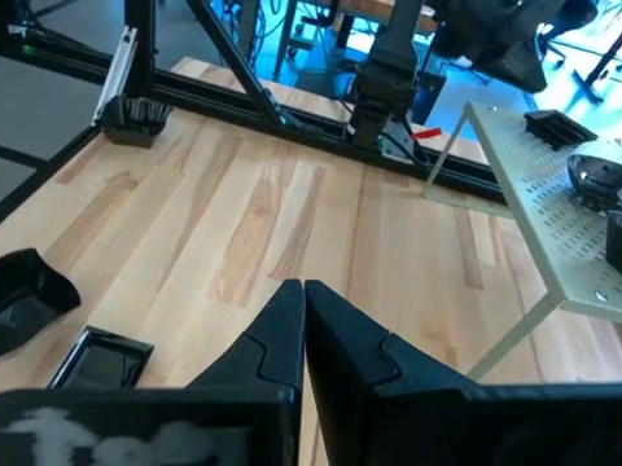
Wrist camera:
checking depth order, the point at x=542, y=227 or the point at x=78, y=385 nearer the camera? -> It's the point at x=78, y=385.
Next: the point at x=104, y=342 or the point at x=285, y=374, which is closer to the camera? -> It's the point at x=285, y=374.
In terms of distance to the camera, which is greater: the point at x=473, y=377 or the point at x=509, y=245? -> the point at x=509, y=245
Quick one: depth of the point at x=382, y=102, in cm? -> It's roughly 60.0 cm from the lens.
